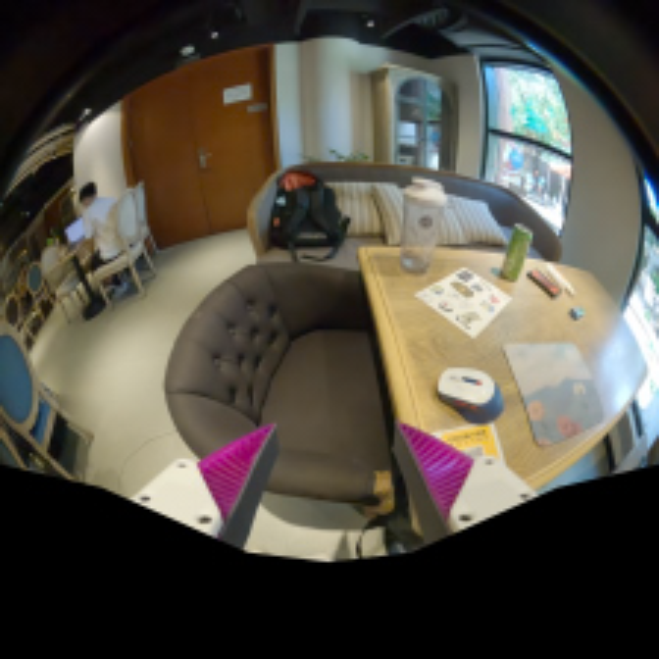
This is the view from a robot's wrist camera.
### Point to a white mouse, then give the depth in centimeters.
(469, 386), 30.7 centimeters

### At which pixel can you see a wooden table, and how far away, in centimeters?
(413, 339), 42.1 centimeters

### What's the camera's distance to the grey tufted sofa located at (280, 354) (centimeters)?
75.5 centimeters

